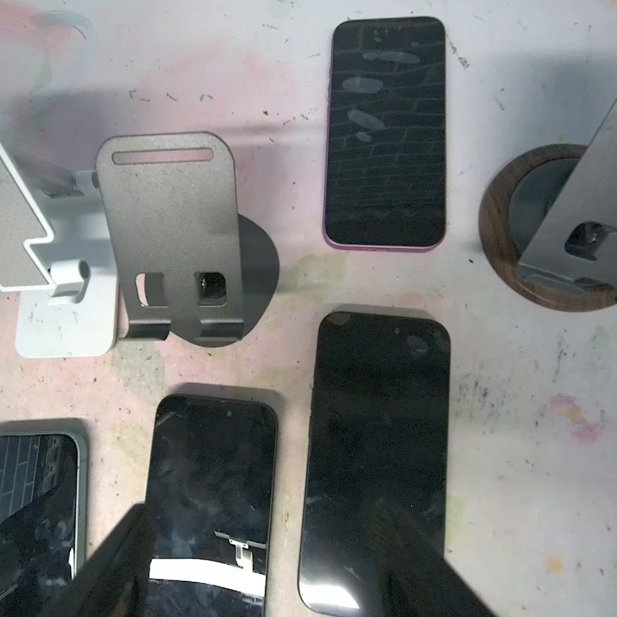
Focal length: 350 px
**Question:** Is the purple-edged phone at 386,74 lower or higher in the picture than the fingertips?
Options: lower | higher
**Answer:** higher

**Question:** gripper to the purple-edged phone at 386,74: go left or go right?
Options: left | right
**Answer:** right

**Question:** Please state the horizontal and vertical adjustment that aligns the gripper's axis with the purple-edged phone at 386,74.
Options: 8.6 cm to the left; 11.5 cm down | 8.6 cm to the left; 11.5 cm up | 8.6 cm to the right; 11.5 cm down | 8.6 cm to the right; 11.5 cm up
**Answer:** 8.6 cm to the right; 11.5 cm up

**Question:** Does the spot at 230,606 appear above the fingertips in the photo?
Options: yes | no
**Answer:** no

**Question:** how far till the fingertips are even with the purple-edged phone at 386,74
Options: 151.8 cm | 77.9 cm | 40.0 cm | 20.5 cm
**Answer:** 20.5 cm

